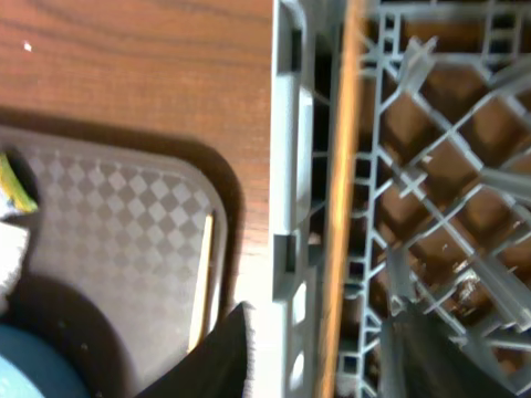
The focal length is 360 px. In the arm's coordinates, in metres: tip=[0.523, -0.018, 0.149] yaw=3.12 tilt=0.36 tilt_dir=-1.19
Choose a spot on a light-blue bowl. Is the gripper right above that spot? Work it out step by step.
Light-blue bowl: at (17, 368)
Going straight down, the gripper lands at: (350, 229)
Offset right in the picture: about -0.226 m
Offset up in the picture: about -0.101 m
Picture right, in the arm's axes = (cos(yaw), sin(yaw)) = (cos(3.12), sin(3.12)) = (-1.000, 0.022)
Picture up, in the arm's axes = (-sin(yaw), cos(yaw)) = (-0.022, -1.000)
Move = offset right * picture right + offset up * picture up = -0.226 * (-1.000, 0.022) + (-0.101) * (-0.022, -1.000) = (0.228, 0.096) m
Goal = tip + move = (0.523, -0.018) + (0.228, 0.096) = (0.751, 0.078) m
Distance to move = sqrt(0.228^2 + 0.096^2) = 0.247 m
Lined up (within 0.02 m)? 0.247 >= 0.02, so no
